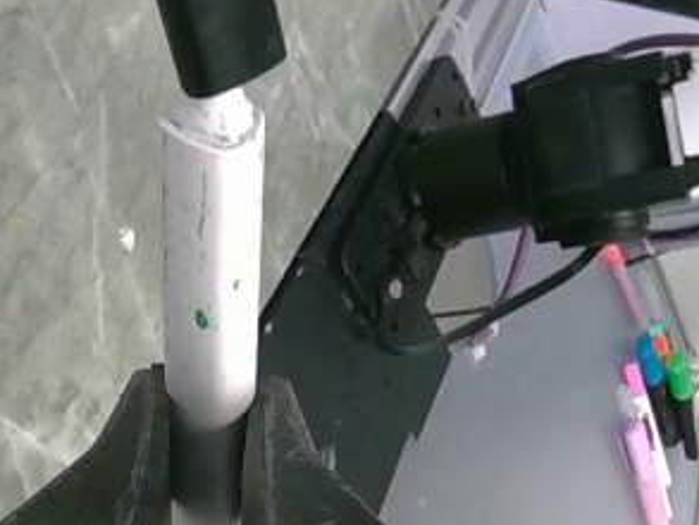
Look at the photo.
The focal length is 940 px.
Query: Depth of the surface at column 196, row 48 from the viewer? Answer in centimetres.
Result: 10.1
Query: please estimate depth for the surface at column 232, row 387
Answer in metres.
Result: 0.126
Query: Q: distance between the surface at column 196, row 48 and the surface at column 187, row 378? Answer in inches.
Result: 1.8
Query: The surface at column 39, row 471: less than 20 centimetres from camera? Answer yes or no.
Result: no
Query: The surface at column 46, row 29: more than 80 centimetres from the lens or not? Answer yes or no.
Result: no
